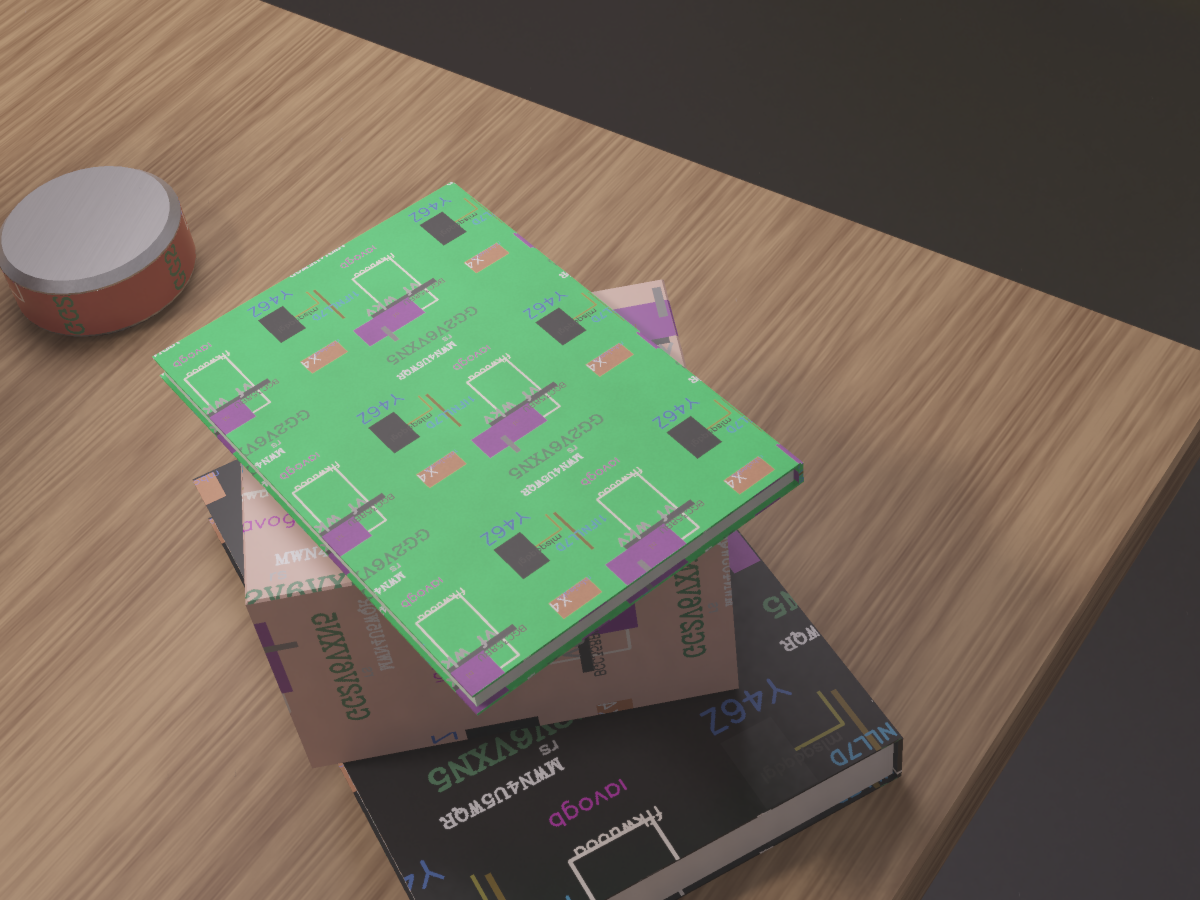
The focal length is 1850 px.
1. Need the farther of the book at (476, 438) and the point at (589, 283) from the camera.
the point at (589, 283)
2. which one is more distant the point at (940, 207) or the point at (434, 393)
the point at (940, 207)
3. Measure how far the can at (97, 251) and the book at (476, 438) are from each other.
30.7 cm
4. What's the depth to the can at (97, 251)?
82.4 cm
